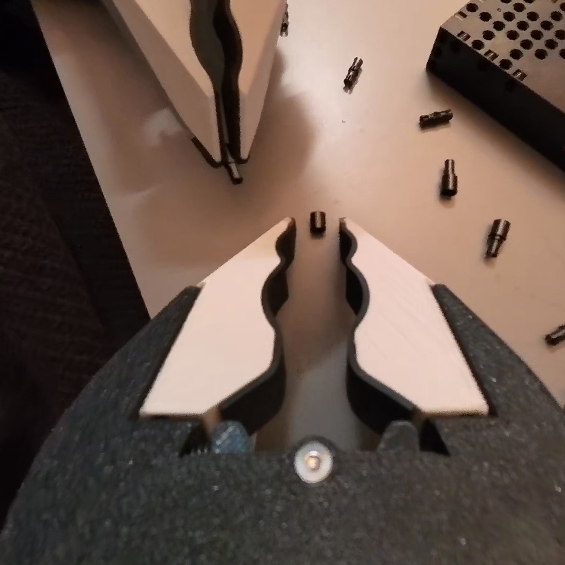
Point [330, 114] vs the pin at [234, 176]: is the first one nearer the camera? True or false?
False
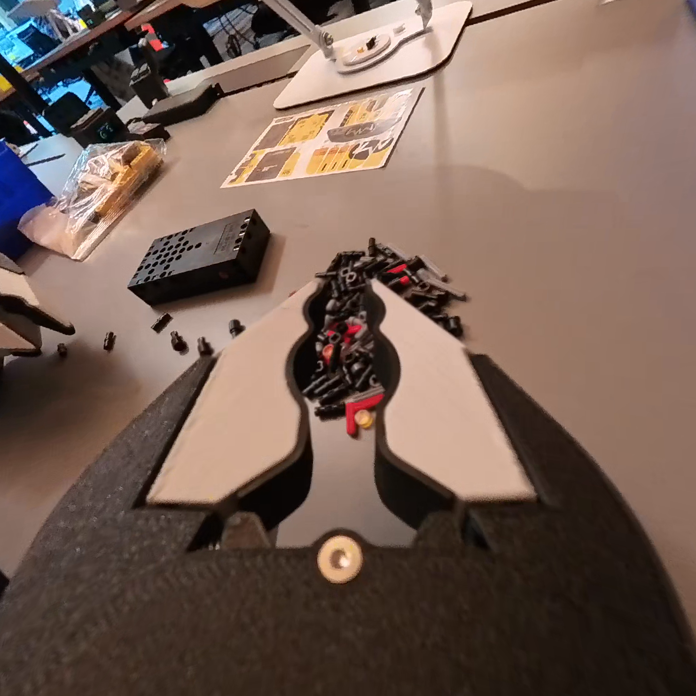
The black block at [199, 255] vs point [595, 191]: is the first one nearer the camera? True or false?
False
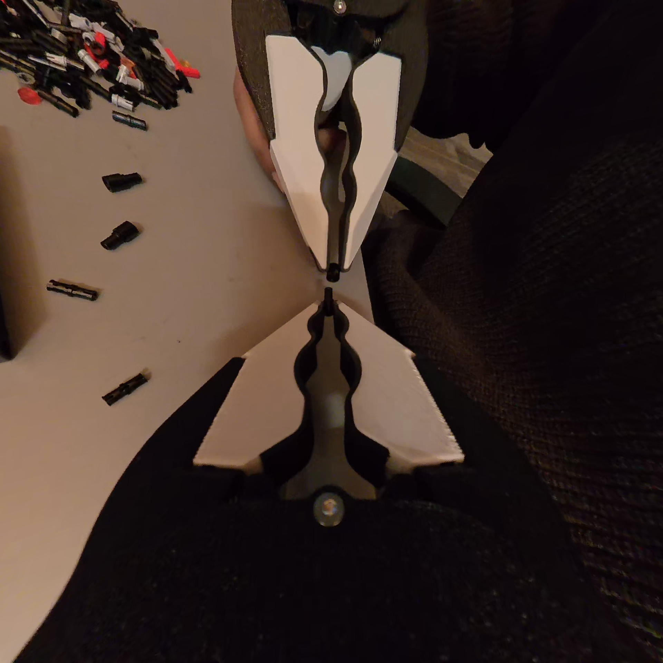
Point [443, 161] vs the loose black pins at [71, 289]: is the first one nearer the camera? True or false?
False
